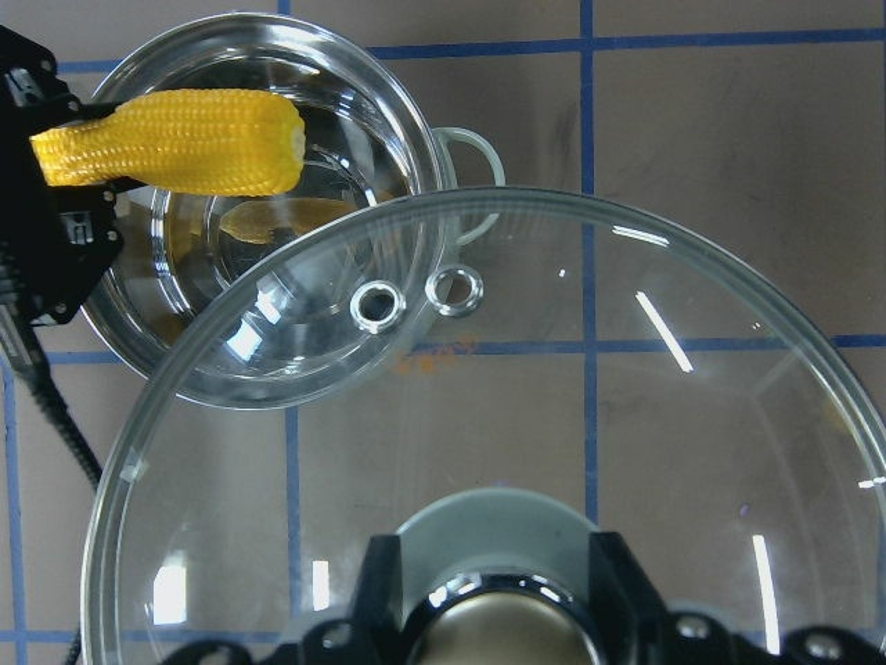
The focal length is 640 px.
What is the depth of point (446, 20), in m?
0.506
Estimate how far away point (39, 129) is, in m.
0.294
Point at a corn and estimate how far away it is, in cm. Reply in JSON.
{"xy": [188, 142], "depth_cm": 32.7}
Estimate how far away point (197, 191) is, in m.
0.348
